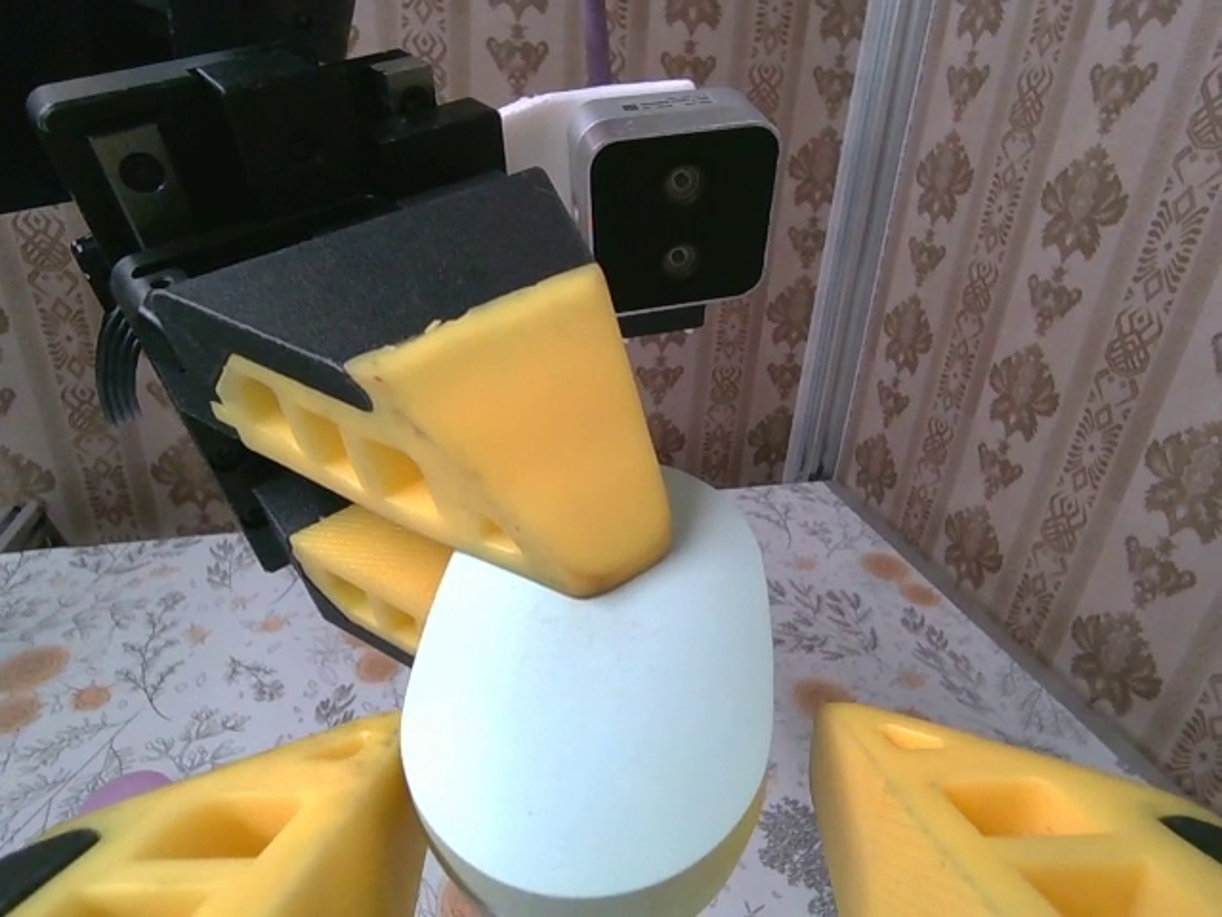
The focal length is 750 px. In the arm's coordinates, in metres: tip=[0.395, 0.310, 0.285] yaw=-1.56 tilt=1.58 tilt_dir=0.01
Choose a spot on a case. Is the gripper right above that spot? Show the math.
Case: pixel (592, 707)
Spot straight below the gripper: (626, 742)
Offset right in the picture ≈ -0.005 m
Offset up in the picture ≈ -0.012 m, ignoring height (the point only appears above the landing spot because of the viewpoint)
Picture right, in the arm's axes = (cos(yaw), sin(yaw)) = (cos(-1.56), sin(-1.56)) = (0.011, -1.000)
Picture up, in the arm's axes = (-sin(yaw), cos(yaw)) = (1.000, 0.011)
Move = offset right × picture right + offset up × picture up = -0.005 × (0.011, -1.000) + (-0.012) × (1.000, 0.011) = (-0.012, 0.005) m
Target = tip + move = (0.395, 0.310) + (-0.012, 0.005) = (0.383, 0.315) m
Length of the move = √((-0.012)² + 0.005²) = 0.013 m
Lined up (within 0.02 m)? 0.013 < 0.02, so yes
